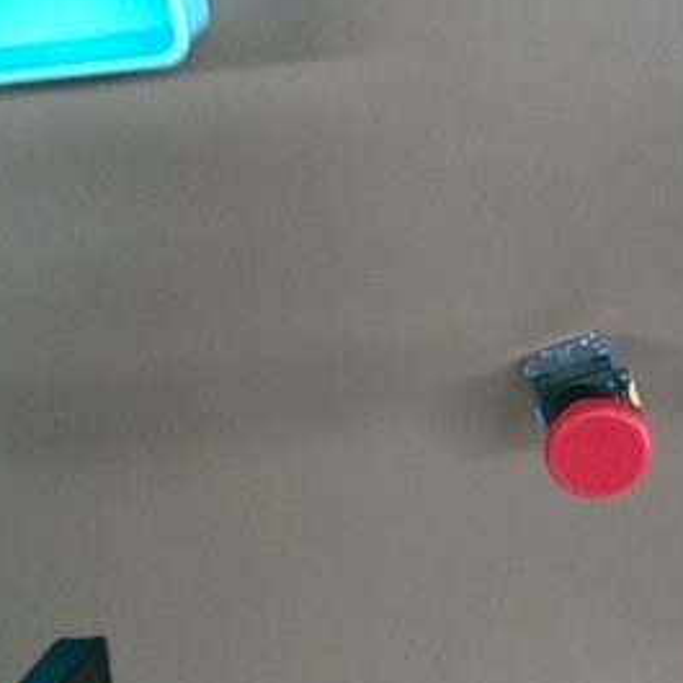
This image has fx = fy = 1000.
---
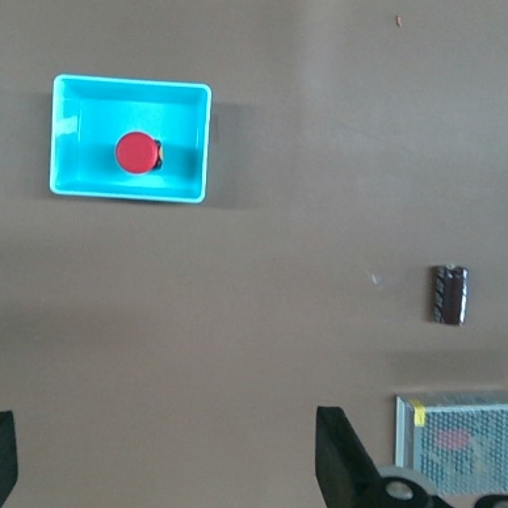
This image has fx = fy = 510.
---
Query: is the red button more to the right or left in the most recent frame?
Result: left
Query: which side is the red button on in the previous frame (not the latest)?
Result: right
